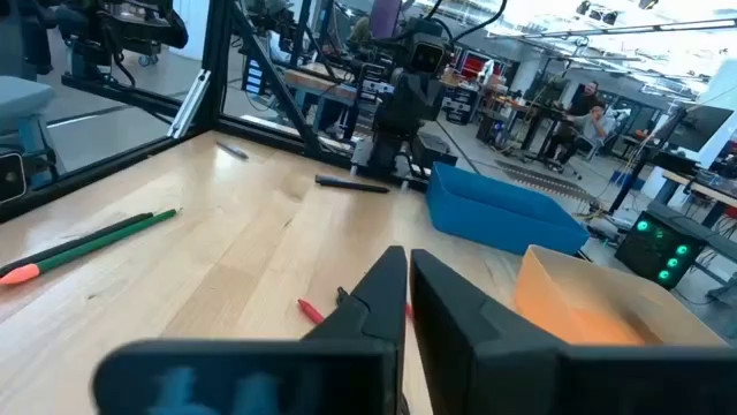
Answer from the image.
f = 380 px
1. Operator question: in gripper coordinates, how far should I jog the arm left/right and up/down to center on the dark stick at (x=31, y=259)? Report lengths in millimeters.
281 mm to the left, then 90 mm down
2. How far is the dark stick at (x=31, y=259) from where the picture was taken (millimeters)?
297 mm
